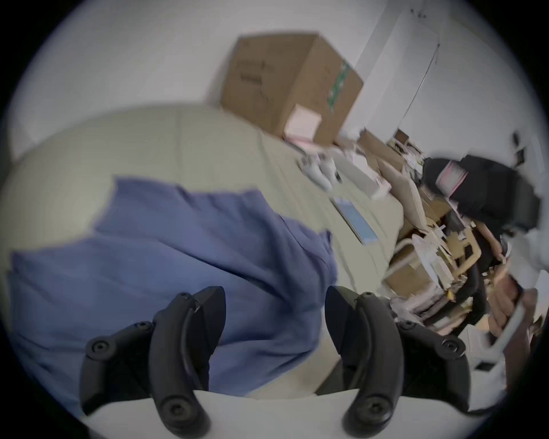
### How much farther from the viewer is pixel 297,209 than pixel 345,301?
0.234 m

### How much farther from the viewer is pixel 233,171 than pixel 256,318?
0.181 m

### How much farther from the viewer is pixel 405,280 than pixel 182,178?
0.545 m

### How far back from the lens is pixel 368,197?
0.538 m

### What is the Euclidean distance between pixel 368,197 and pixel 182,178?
0.585 m

